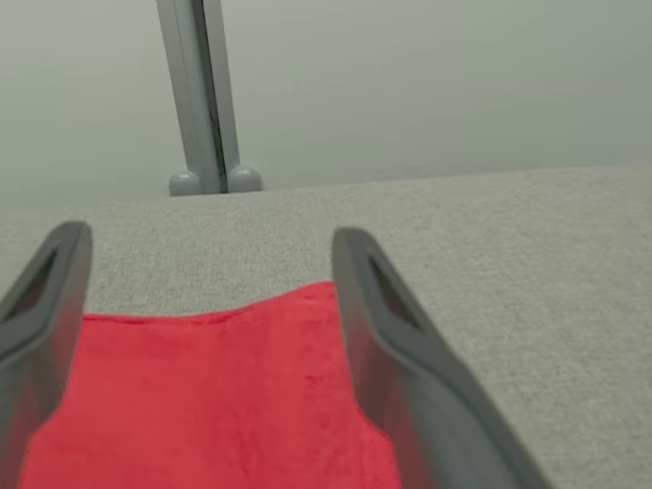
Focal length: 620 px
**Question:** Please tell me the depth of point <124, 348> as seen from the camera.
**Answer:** That's 10.4 in.

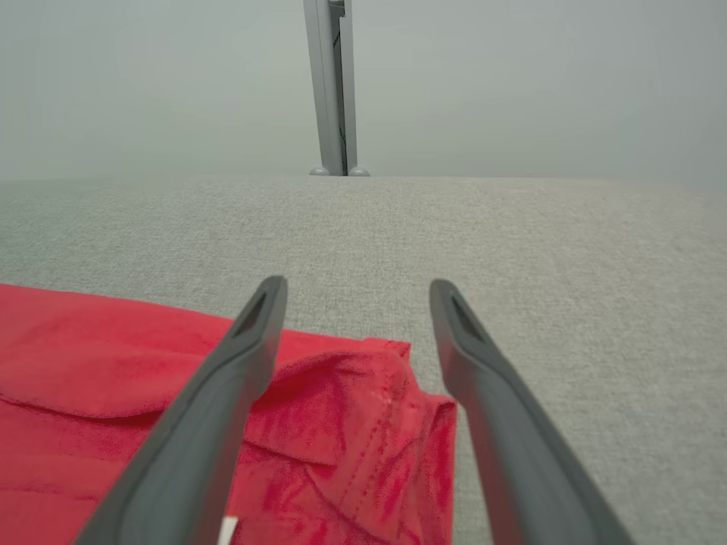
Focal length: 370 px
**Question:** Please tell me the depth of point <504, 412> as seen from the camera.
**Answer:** That's 2.7 in.

